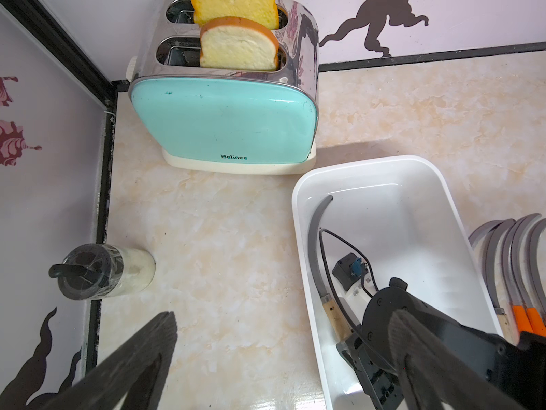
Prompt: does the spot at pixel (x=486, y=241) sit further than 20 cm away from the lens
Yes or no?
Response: Yes.

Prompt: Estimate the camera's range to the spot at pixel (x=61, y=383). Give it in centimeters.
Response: 35.4 cm.

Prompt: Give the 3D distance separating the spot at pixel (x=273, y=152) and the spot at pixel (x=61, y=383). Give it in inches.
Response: 17.5 in.

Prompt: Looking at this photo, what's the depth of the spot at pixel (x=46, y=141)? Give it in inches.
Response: 14.5 in.

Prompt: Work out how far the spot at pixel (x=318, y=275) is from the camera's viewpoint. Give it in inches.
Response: 14.8 in.

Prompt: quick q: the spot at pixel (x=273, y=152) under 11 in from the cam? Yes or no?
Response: No.

